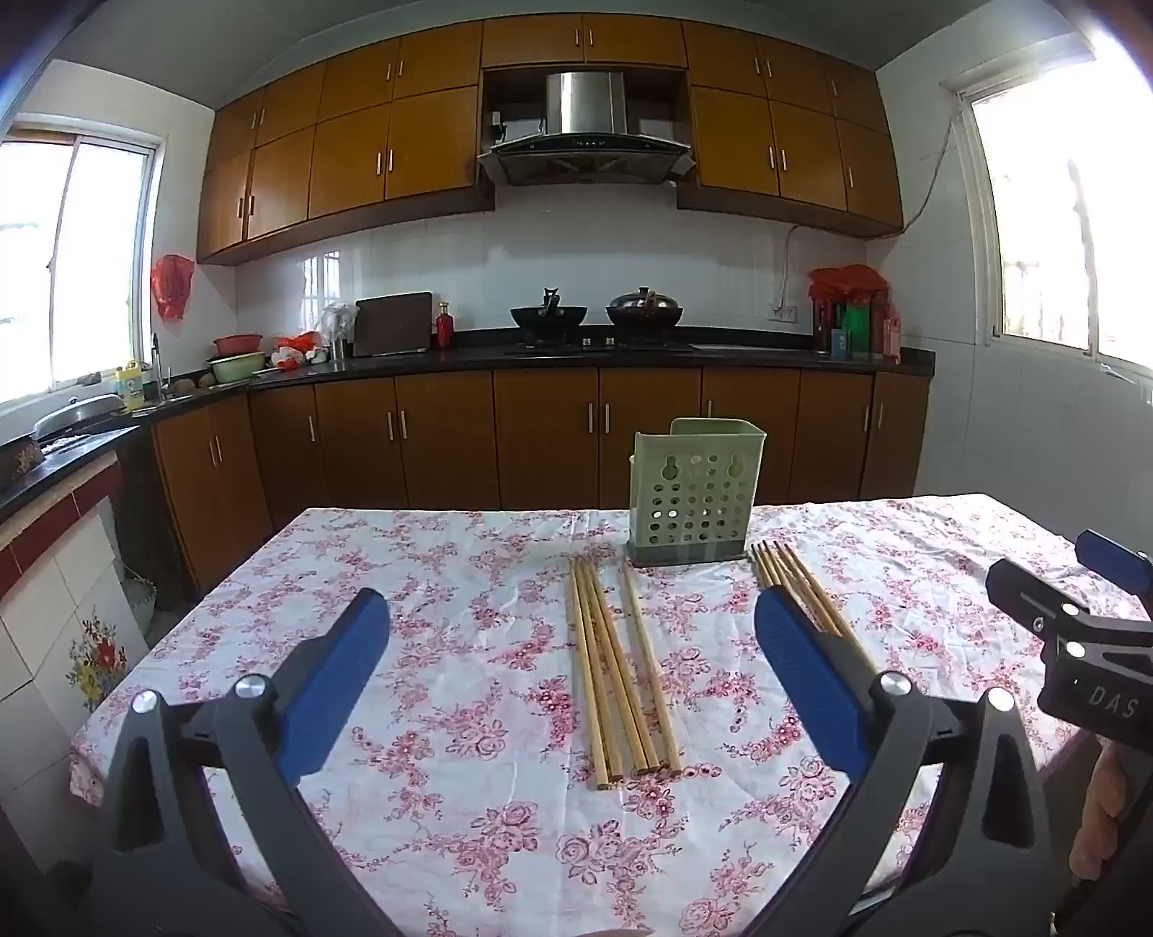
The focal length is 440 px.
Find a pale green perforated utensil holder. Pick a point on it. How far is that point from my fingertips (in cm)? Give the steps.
Where the fingertips would meet: pixel (572, 585), depth ≈ 13.1 cm
Pale green perforated utensil holder: pixel (696, 491), depth ≈ 41.0 cm
Ahead = object depth - fingertip depth = 41.0 - 13.1 = 27.9 cm
Right of the fingertips ≈ 11.7 cm
Down from the fingertips ≈ -1.5 cm
Straight-line distance = √(ahead² + right² + down²) = √(27.9² + 11.7² + (-1.5)²) = 30.3 cm
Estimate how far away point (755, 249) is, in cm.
181.8
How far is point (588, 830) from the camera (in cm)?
17.1
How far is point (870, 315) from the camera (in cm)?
167.0
